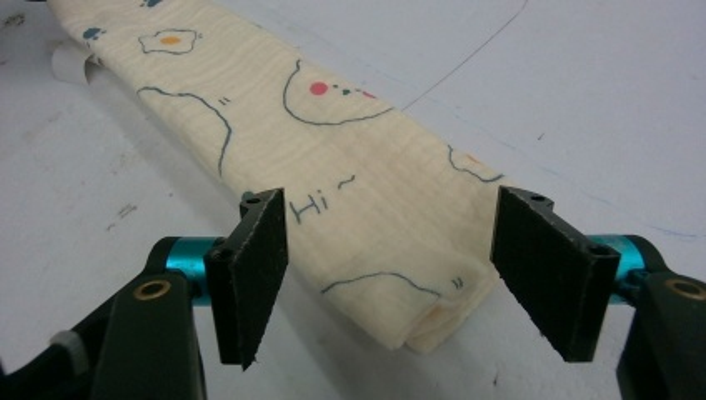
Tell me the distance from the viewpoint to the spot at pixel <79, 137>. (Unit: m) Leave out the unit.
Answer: 0.195
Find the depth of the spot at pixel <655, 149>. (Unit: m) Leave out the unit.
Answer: 0.142
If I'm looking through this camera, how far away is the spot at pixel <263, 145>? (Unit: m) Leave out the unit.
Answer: 0.142
